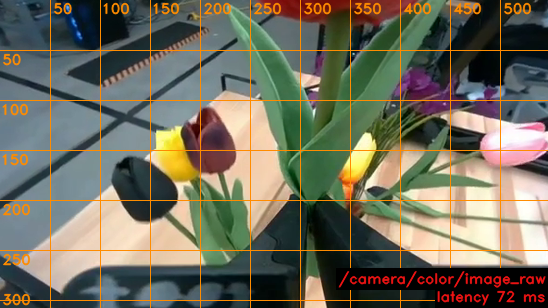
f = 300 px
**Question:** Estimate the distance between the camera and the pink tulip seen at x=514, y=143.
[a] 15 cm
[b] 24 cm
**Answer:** [b] 24 cm

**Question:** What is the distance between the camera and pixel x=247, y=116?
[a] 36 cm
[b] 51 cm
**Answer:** [b] 51 cm

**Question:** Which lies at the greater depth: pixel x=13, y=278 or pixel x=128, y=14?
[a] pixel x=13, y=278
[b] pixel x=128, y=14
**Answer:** [b] pixel x=128, y=14

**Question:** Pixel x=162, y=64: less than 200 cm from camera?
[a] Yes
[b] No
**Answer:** [b] No

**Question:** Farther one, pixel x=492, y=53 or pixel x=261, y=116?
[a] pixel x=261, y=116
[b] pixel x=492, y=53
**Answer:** [b] pixel x=492, y=53

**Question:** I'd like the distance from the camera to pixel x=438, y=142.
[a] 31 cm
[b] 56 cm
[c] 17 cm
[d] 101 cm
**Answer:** [a] 31 cm

